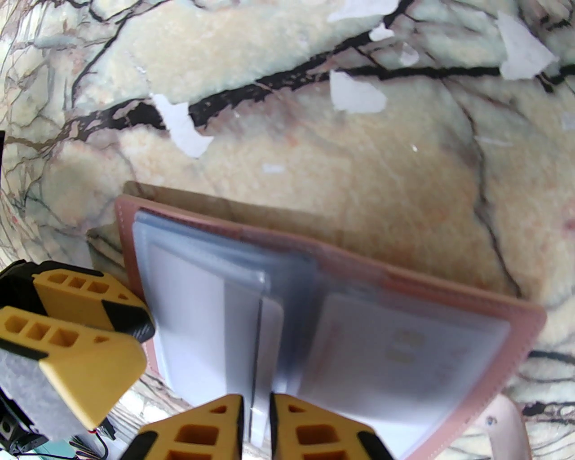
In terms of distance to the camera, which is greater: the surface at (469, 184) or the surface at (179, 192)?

The surface at (179, 192)

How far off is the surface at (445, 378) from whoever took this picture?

7.4 cm

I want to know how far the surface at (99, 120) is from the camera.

11.1 cm

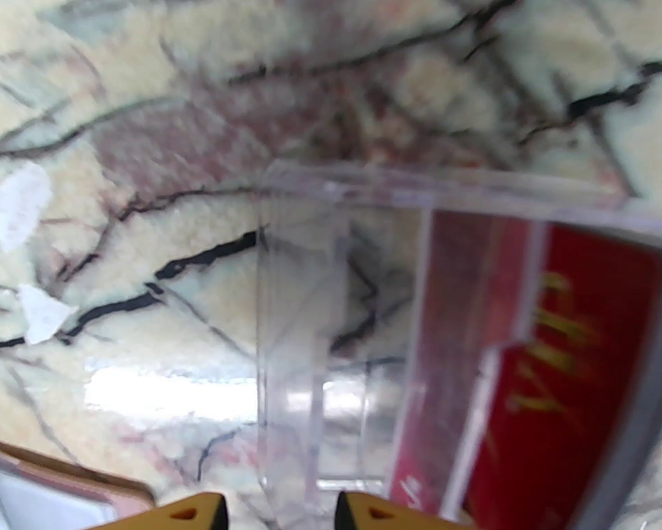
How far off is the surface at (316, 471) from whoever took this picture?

13.7 cm

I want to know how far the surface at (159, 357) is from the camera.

12.8 cm

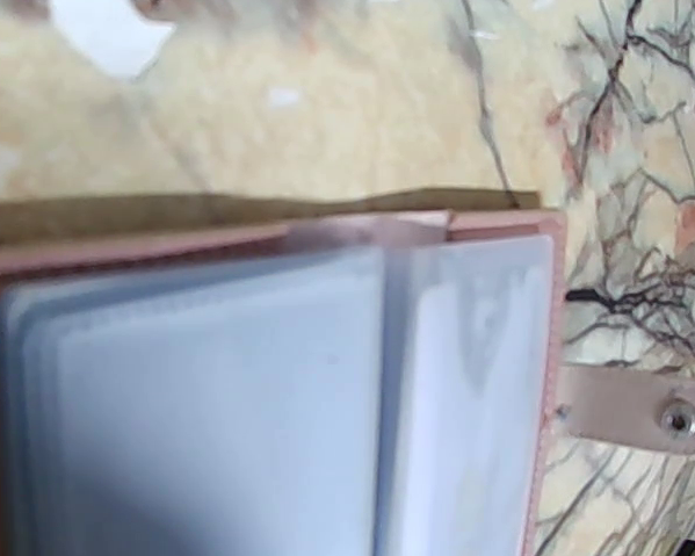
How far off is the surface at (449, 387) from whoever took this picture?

13.3 cm

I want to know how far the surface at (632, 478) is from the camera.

30.1 cm

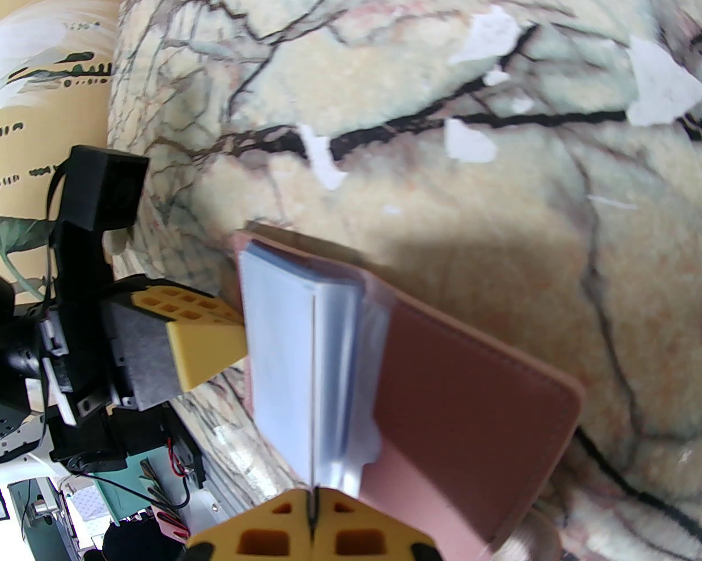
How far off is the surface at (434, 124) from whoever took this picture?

9.4 cm

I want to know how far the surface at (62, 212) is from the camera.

15.4 cm

